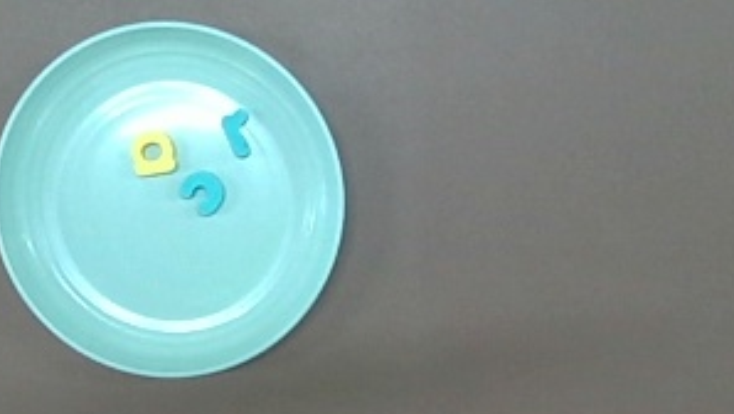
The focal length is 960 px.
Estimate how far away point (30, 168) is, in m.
0.535
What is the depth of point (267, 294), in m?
0.552
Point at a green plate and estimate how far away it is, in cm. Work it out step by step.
Position in the image: (166, 163)
Opposite edges: (168, 23), (168, 375)
Size in the image = 375 - 23 = 352 px
Actual size ≈ 19.6 cm
Distance from the camera = focal length * actual size / size in the image = 960 * 19.6 / 352 = 53.5 cm
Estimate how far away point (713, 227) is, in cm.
55.6
